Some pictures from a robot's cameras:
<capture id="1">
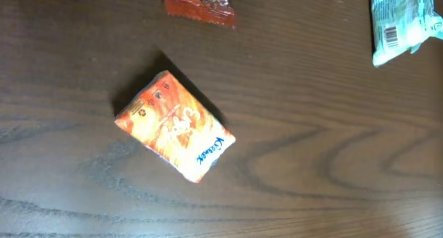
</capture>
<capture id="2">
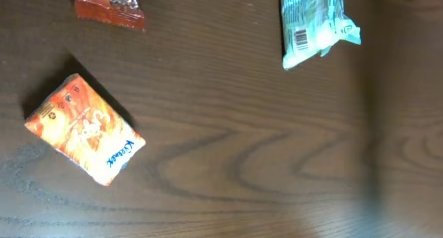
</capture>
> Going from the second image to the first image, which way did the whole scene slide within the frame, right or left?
right
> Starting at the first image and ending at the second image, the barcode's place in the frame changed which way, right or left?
left
